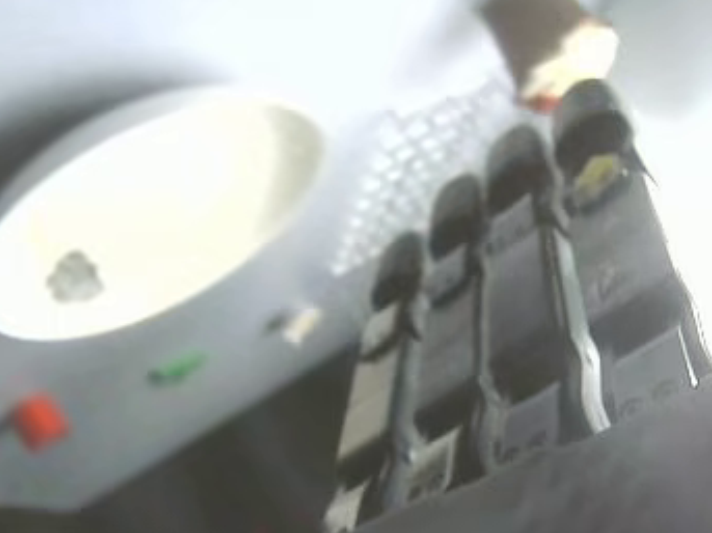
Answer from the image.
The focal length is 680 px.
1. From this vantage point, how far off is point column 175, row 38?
That's 30.3 centimetres.
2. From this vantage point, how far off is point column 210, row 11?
That's 30.3 centimetres.
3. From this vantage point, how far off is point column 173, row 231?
That's 43.5 centimetres.
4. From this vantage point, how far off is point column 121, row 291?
That's 42.4 centimetres.
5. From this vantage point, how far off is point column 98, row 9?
That's 26.8 centimetres.
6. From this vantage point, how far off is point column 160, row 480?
That's 101.1 centimetres.
